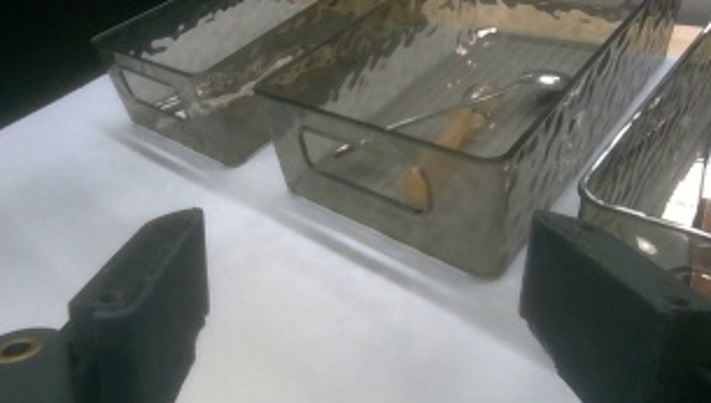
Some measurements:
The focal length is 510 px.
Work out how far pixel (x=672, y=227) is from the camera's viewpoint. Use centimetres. Around 16.6 centimetres.
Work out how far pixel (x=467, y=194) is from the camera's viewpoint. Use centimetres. Around 22.3 centimetres.
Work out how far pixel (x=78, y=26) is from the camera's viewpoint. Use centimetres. Around 56.4 centimetres.
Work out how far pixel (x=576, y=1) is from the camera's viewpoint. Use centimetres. Around 40.4 centimetres.
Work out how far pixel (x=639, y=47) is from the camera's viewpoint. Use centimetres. Around 30.9 centimetres.
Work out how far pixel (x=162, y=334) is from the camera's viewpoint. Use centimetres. Around 7.0 centimetres.
